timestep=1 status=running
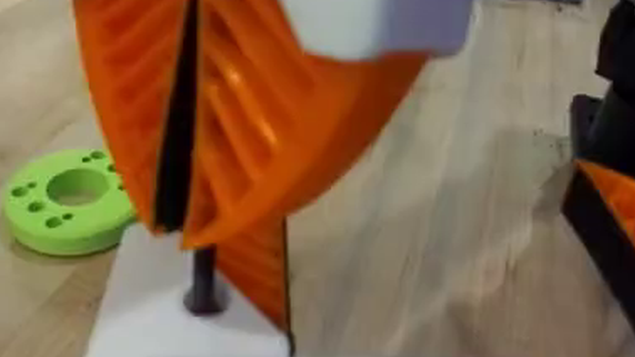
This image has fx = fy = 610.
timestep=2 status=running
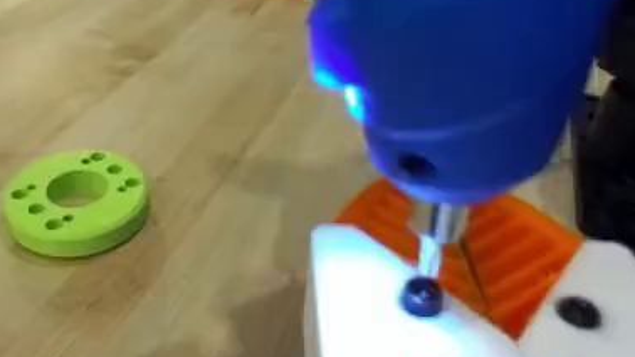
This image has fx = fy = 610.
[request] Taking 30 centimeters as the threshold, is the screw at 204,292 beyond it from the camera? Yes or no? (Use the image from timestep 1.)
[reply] no
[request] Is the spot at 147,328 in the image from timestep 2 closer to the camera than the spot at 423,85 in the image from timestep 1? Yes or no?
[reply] yes
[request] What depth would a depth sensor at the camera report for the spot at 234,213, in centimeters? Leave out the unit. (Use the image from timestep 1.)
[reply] 13.4
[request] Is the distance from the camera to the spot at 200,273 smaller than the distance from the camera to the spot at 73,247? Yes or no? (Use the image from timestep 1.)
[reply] yes
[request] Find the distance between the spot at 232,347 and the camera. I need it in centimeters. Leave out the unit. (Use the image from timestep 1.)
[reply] 15.3
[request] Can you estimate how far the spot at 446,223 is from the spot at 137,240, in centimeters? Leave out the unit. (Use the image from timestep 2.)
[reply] 28.2
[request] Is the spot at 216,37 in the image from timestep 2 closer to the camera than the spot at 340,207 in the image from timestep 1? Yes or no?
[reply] no
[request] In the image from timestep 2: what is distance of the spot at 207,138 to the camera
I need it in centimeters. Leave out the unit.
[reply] 47.9
